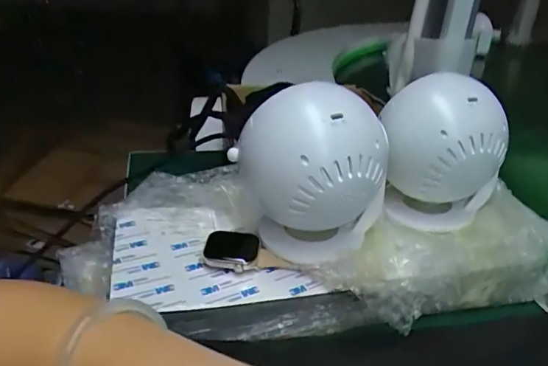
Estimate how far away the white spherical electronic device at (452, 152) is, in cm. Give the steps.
Edge pixels: (446, 71), (446, 231)
Real size ≈ 13.2 cm
Size in the image = 231 − 71 = 160 px
Focal length ≈ 460 px
Depth = focal length × real size ÷ size in the image = 460 × 13.2 ÷ 160 = 38.0 cm
